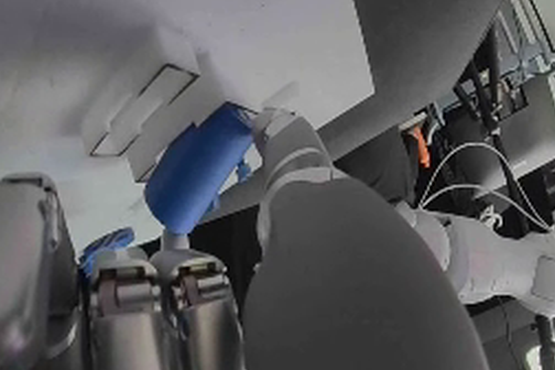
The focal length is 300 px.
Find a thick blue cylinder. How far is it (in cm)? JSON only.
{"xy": [199, 159], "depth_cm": 13.6}
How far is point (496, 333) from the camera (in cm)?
185.8
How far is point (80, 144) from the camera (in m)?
0.129
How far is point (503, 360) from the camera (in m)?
1.653
